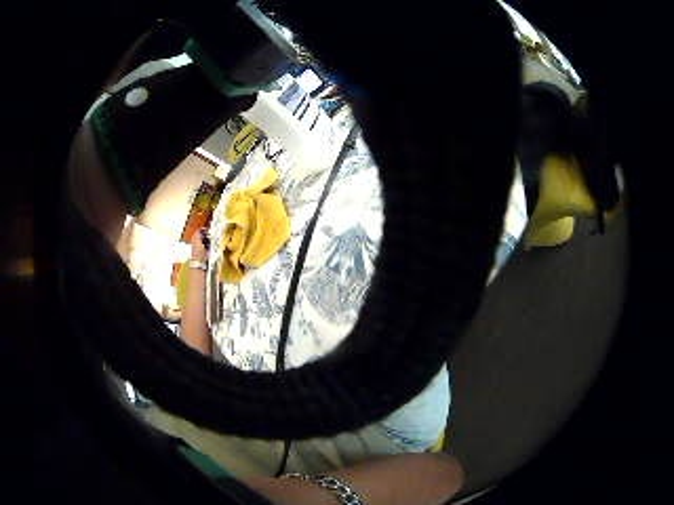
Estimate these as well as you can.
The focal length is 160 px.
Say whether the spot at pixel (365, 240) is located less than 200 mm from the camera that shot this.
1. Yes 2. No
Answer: 1
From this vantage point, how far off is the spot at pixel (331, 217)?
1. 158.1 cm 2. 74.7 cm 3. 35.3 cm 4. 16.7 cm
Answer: 4
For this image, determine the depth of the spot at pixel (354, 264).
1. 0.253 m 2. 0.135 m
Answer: 2
